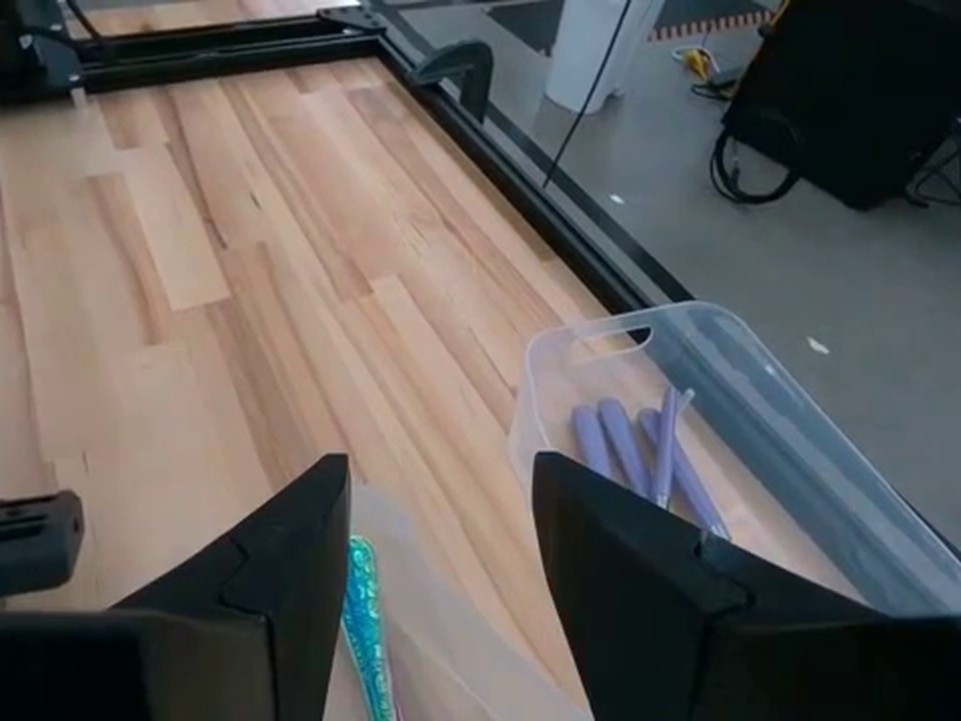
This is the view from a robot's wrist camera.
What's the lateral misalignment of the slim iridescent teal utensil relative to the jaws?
Left by 2.3 cm.
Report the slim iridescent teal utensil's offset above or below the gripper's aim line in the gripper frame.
Down by 14.3 cm.
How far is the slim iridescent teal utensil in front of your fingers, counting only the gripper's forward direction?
13.1 cm.
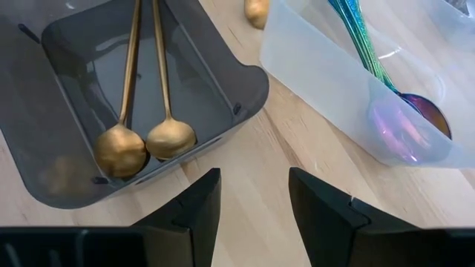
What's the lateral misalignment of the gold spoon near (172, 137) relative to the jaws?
Left by 5.9 cm.
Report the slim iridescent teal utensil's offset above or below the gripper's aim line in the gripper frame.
Up by 5.0 cm.
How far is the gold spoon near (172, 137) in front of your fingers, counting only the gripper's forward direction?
7.7 cm.
